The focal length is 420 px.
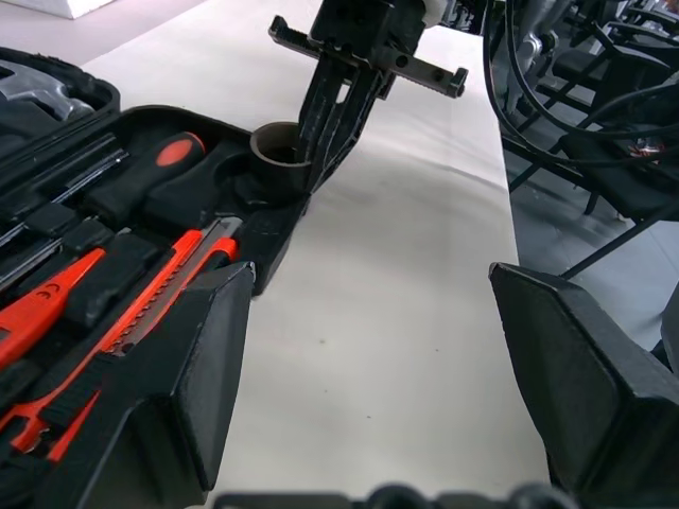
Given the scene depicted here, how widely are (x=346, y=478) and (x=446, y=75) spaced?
0.192 meters

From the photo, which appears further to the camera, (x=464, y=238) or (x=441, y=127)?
(x=441, y=127)

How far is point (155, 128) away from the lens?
0.280m

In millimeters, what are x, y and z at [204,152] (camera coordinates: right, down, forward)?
(-89, -68, 272)

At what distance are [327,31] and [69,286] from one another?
0.576 feet

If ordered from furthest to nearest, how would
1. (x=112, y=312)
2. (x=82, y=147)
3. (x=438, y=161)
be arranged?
(x=438, y=161)
(x=82, y=147)
(x=112, y=312)

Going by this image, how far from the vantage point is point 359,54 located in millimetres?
213

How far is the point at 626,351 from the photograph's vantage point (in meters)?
0.065

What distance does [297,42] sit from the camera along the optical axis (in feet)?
0.777

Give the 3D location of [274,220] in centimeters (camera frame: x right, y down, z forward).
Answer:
(-3.7, -2.0, 23.2)

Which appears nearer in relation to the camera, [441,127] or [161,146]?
[161,146]

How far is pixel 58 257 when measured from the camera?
189 mm

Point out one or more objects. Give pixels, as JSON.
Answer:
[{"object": "ring", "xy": [278, 159]}]

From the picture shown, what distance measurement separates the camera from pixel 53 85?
10.89 inches

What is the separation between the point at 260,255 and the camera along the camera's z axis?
0.211m

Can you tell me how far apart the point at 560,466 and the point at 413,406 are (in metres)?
0.121

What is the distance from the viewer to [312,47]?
23.0cm

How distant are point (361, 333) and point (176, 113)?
0.638 feet
